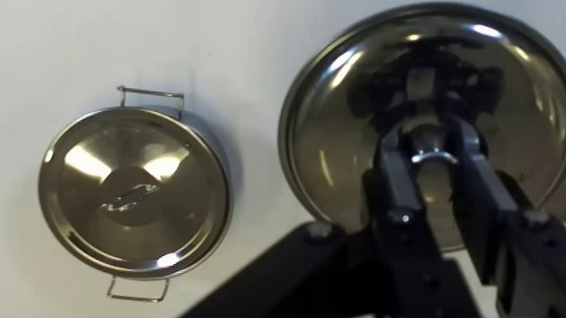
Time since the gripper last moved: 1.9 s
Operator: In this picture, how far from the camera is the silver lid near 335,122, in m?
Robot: 0.195 m
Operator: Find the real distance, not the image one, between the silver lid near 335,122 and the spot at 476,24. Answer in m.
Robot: 0.057 m
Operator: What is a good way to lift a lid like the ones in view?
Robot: Grip its top handle
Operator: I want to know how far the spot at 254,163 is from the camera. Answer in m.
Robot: 0.348 m
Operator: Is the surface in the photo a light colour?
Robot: Yes
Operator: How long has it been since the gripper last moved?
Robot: 1.9 s
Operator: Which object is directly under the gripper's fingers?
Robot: The large shiny round lid
